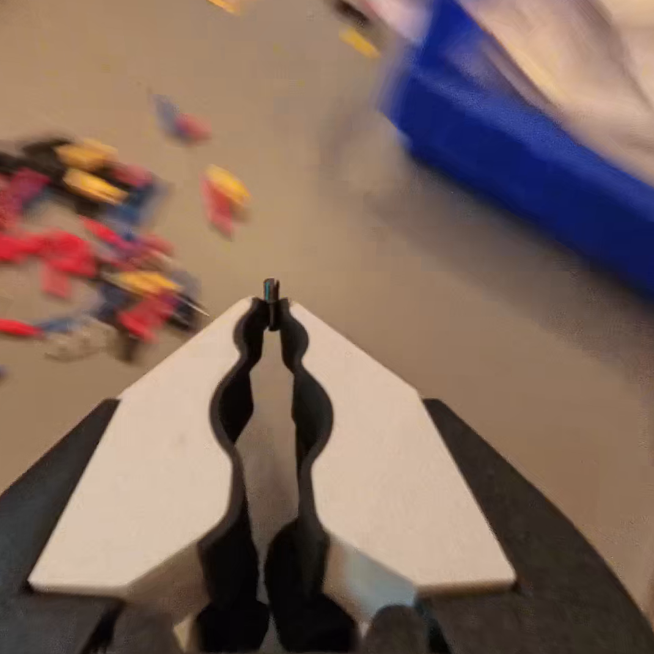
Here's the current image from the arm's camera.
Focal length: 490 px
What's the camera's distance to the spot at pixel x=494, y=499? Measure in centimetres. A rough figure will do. 8 cm
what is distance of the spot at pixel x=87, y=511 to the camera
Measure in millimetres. 68 mm
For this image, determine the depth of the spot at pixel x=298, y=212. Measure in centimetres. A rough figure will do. 22 cm
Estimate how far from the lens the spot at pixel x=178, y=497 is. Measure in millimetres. 72 mm
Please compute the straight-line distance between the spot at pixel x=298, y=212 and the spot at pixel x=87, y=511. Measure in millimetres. 174 mm
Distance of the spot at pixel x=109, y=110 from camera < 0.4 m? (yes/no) Yes
